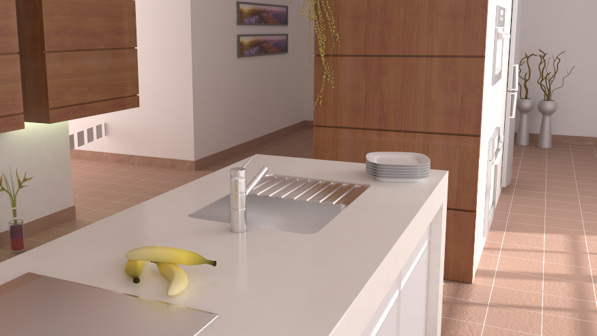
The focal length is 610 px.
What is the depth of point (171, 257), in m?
1.317
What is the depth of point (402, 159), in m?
2.219
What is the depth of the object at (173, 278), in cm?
131.6
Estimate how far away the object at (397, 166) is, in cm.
223.1
